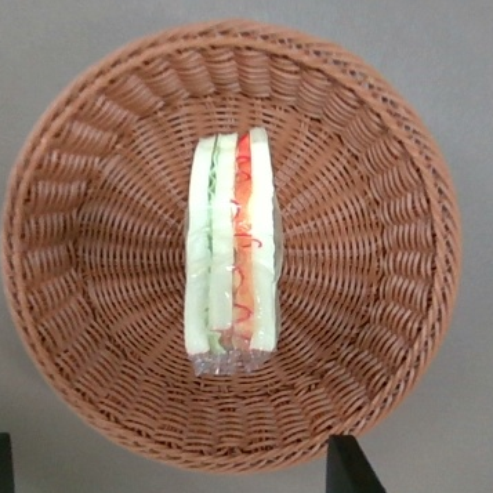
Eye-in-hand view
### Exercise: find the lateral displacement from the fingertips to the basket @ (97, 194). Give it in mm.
left: 69

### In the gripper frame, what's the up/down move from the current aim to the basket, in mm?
up: 70

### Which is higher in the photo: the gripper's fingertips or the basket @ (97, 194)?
the basket @ (97, 194)

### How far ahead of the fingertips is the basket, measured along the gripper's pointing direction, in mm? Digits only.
233

